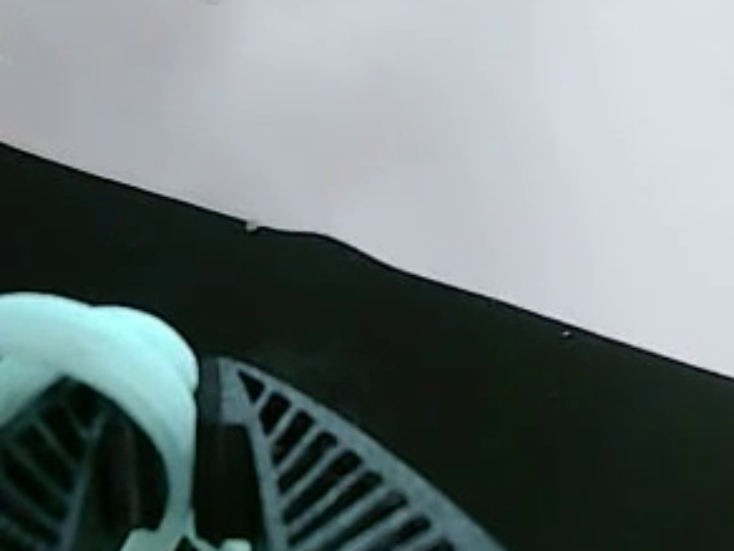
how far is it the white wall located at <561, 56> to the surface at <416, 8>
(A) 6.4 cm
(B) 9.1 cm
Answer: A
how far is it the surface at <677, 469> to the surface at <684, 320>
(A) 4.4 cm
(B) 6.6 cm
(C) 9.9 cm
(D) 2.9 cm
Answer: B
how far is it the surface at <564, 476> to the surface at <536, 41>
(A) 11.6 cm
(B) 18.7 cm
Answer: B
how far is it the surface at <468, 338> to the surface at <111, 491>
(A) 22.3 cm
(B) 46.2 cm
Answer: B
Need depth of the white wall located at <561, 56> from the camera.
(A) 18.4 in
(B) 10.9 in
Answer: A
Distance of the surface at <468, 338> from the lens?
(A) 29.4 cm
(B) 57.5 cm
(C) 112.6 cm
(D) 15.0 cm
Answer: B
